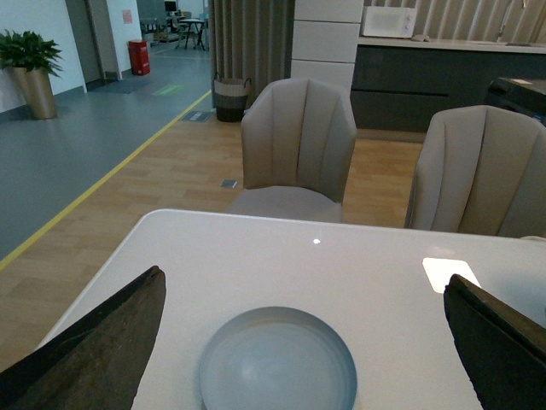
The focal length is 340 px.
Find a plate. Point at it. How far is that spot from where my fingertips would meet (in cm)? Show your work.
Where the fingertips would meet: at (302, 281), depth: about 10.2 cm
Plate: at (275, 358), depth: about 47.4 cm
Forward = object depth - fingertip depth = 47.4 - 10.2 = 37.2 cm
Right of the fingertips: about -0.4 cm
Down from the fingertips: about 18.6 cm
Distance = sqrt(forward^2 + right^2 + down^2) = sqrt(37.2^2 + (-0.4)^2 + 18.6^2) = 41.6 cm
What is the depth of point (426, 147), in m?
1.069
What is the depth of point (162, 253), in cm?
69.0
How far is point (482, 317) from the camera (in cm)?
8.3
